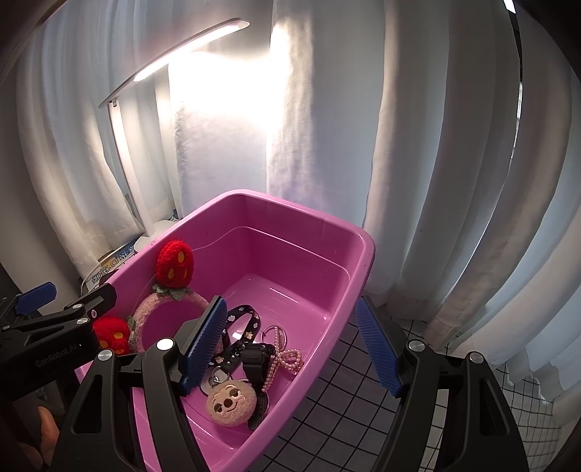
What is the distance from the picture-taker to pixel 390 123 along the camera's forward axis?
0.586ft

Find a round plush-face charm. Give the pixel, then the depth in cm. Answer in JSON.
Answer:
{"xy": [231, 401], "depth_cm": 23.2}

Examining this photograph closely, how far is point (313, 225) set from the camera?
12.03 inches

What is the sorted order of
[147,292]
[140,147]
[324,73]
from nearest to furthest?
[324,73], [147,292], [140,147]

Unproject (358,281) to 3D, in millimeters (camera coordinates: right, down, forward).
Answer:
(66, 34, 214)

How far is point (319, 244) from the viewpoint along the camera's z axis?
12.45 inches

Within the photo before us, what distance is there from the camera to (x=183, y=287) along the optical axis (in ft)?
0.896

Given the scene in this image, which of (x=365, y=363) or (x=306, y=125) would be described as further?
(x=365, y=363)

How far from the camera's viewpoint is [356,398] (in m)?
0.276

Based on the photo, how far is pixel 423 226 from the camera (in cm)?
25.5

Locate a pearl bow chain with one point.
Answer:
(287, 358)

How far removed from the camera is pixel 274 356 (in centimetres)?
30.0

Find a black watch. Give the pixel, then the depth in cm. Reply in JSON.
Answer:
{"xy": [256, 363], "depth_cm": 26.0}

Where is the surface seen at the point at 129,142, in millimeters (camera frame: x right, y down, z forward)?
(-381, -247, 378)

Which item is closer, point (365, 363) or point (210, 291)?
point (365, 363)

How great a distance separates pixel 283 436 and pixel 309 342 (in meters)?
0.165

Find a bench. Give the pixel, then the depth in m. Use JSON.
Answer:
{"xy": [349, 410], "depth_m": 0.261}

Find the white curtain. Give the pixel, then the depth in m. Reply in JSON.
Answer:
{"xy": [436, 163], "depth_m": 0.197}

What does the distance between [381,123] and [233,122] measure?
0.871 ft

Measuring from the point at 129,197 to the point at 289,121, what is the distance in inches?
17.51

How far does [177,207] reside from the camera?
572 mm

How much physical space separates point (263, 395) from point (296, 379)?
0.170 m
